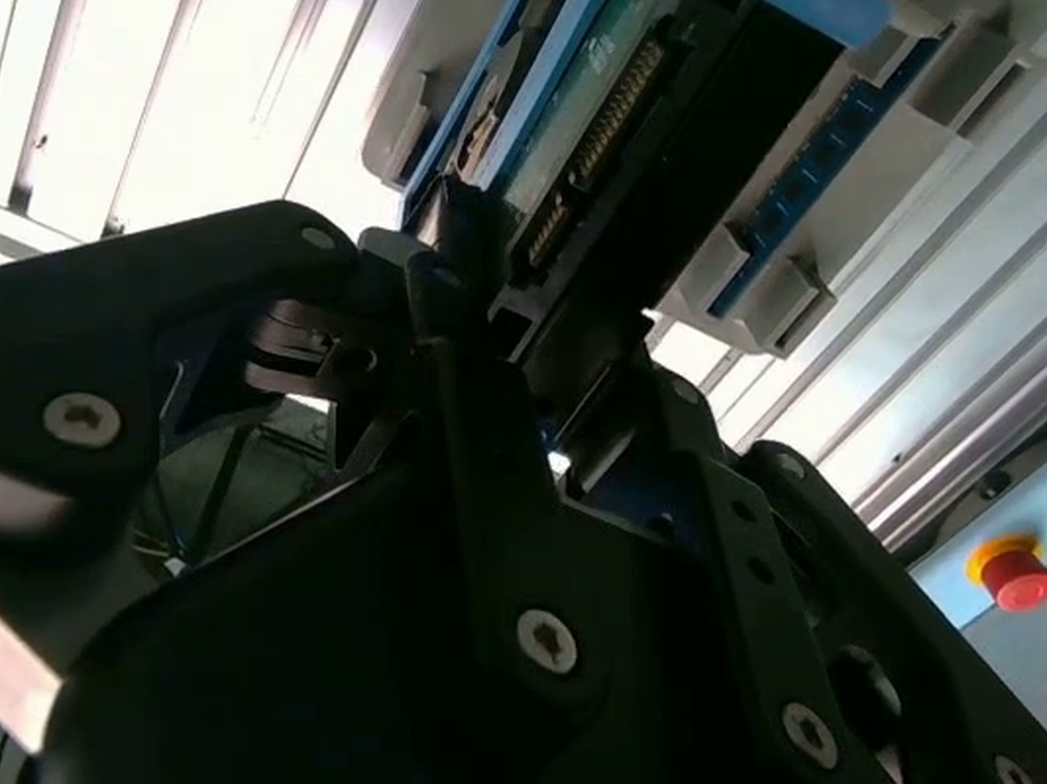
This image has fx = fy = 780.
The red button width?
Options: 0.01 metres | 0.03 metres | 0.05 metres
0.03 metres
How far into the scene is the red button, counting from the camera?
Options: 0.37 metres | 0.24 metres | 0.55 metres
0.37 metres
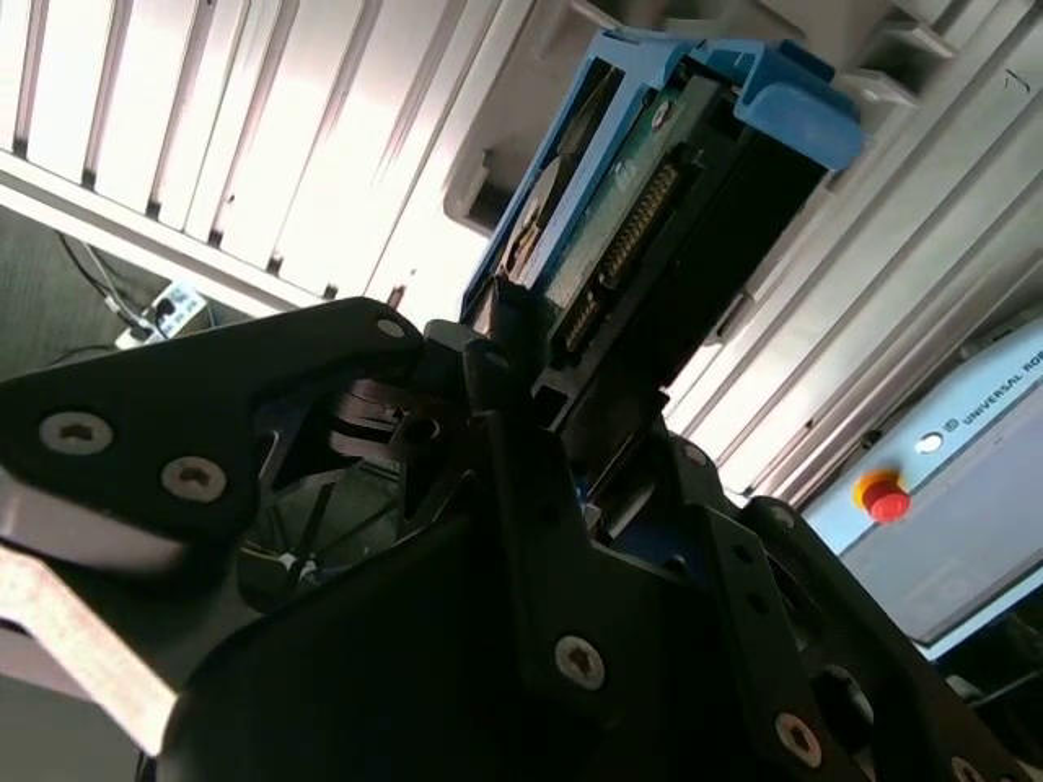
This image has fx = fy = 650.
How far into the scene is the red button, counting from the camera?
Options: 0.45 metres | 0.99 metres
0.45 metres
